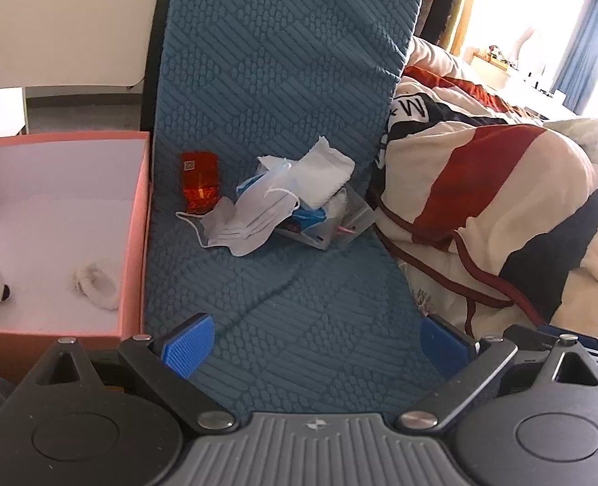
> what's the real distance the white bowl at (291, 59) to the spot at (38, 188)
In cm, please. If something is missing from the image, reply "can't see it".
can't see it
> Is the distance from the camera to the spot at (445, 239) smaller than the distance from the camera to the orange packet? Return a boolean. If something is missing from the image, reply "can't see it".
True
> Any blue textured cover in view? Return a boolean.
True
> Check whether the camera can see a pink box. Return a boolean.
True
